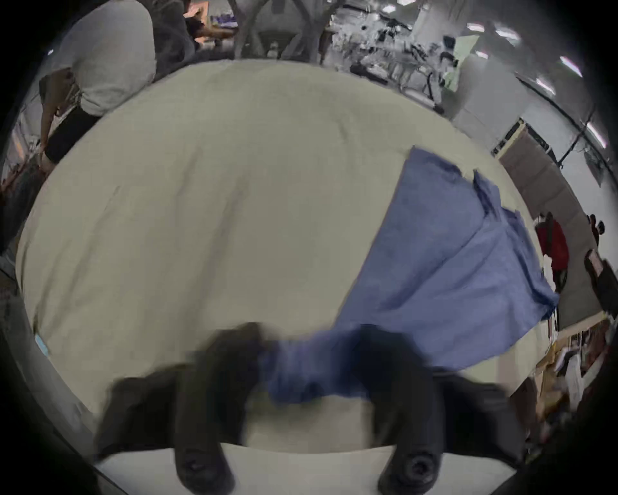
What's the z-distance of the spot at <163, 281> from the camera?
The spot at <163, 281> sits 11.6 cm from the camera.
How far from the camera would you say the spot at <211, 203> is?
The spot at <211, 203> is at a depth of 15.5 cm.
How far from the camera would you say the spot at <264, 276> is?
The spot at <264, 276> sits 13.5 cm from the camera.
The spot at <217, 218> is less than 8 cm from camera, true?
No
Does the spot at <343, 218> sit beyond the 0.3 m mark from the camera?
No
